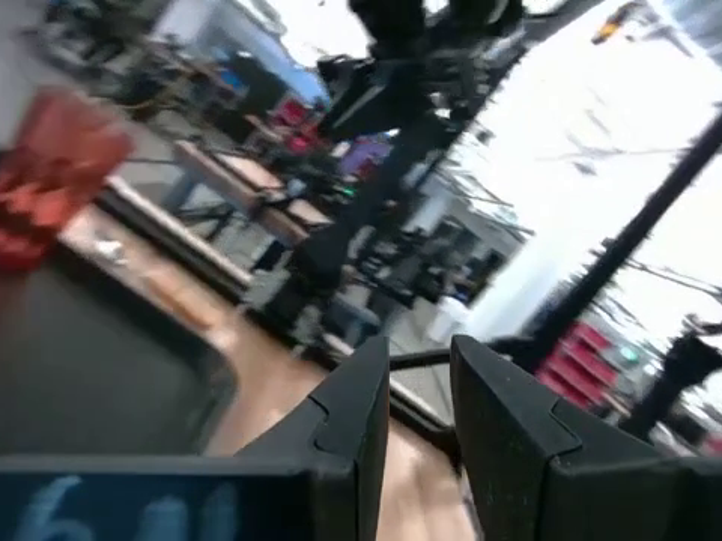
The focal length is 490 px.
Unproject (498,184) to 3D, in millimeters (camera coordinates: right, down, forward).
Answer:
(1457, -912, 5094)

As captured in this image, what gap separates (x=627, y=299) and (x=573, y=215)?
104.6 cm

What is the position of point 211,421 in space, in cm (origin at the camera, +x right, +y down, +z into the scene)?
(-13.3, 13.5, 43.9)

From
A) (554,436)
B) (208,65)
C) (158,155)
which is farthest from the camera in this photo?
(208,65)

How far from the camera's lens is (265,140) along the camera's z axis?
4.81 m

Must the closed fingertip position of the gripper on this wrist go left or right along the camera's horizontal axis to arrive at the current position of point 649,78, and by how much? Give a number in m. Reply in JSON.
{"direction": "right", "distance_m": 2.259}

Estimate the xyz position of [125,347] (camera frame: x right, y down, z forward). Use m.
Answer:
(-0.228, 0.075, 0.481)

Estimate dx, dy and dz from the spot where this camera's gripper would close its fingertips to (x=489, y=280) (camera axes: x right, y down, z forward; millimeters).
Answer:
(1363, 85, 5049)

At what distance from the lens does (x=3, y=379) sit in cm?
35.3

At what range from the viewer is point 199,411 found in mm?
465

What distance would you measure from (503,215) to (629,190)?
4.023 ft

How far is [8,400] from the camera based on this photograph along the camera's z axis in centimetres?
33.9

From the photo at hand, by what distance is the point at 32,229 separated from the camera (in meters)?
0.46

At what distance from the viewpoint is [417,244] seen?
2.29 m

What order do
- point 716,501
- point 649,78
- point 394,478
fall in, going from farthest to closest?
1. point 649,78
2. point 394,478
3. point 716,501

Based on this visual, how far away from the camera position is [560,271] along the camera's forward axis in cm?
459.6

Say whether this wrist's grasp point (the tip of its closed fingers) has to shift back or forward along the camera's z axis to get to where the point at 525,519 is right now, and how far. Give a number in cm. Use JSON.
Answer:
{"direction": "back", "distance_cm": 4.4}

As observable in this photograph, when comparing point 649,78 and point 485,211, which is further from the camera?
point 485,211

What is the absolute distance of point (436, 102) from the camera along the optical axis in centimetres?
44.3

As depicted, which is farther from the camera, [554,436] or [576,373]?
[576,373]

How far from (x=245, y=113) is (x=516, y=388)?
509.6 centimetres

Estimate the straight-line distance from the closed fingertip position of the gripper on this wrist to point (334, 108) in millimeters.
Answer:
355

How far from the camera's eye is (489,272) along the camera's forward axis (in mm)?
5181

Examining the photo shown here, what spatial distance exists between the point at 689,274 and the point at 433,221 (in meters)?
2.59

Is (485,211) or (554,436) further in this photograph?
(485,211)

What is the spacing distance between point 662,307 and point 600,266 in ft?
15.50

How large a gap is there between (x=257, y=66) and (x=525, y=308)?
3.51 meters
